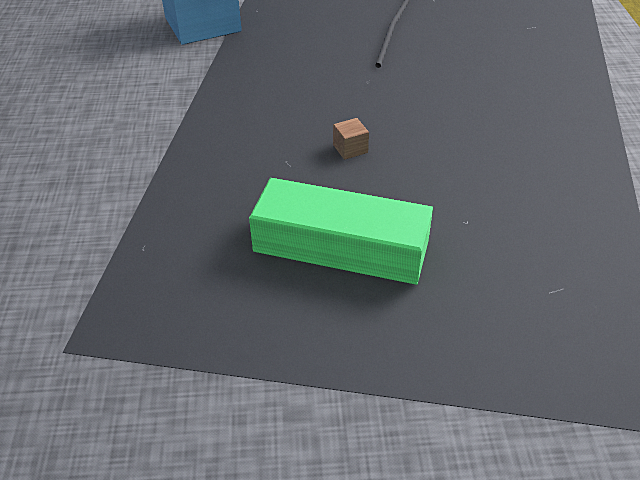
what is distance of the cube at (350, 138) to the camera
Round it.
About 53 cm from the camera.
What's the distance to point (414, 257) from the camera position? Round it.
43 cm, roughly.
How far is the block at (341, 229) from me, looking through this camera? Round it.
I'd say 44 cm.
Checking: how far is point (176, 34) from the cube at (350, 138)? Round it.
Looks like 25 cm.
